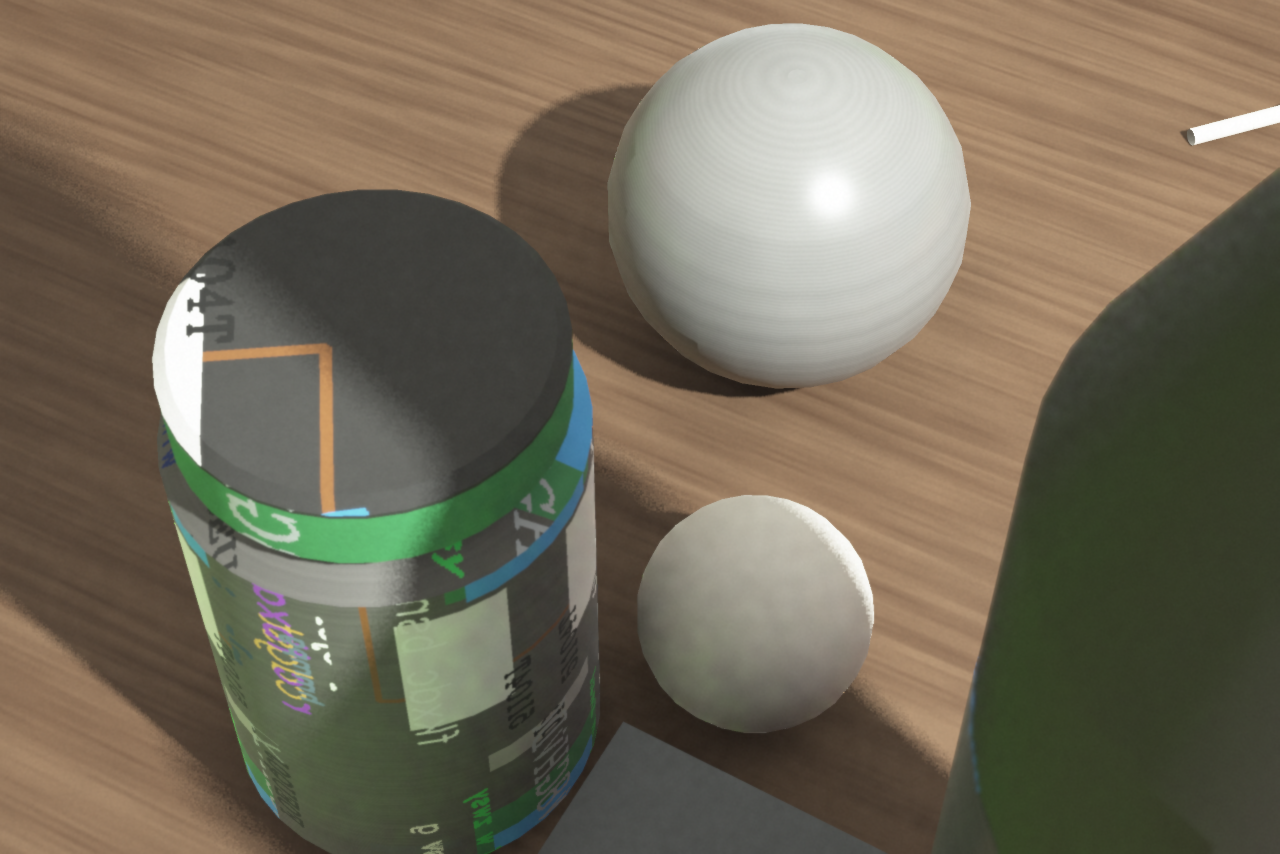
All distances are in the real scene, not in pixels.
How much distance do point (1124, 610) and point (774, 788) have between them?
0.21 meters

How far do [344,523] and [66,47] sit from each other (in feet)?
0.77

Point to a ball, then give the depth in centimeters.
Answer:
[755, 614], 35.9 centimeters

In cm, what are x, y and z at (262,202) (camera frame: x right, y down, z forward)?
(-7.7, -4.6, 46.1)

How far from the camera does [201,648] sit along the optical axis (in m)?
0.40

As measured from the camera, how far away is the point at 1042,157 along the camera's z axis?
46.9 centimetres

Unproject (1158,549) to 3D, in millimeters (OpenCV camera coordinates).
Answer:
(39, 9, 171)

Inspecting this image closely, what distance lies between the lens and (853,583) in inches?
14.47

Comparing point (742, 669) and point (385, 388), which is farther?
point (742, 669)

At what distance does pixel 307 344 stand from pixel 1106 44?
24.7 cm

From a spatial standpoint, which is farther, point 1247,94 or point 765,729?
point 1247,94

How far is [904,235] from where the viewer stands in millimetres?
389

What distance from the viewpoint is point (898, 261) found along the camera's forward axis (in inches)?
15.33

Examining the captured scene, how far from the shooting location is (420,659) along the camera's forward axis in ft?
1.03

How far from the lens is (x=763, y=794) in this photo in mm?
322

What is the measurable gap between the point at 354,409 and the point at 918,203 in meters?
0.13

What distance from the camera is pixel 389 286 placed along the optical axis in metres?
0.31

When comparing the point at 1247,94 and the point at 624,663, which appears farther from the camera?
the point at 1247,94
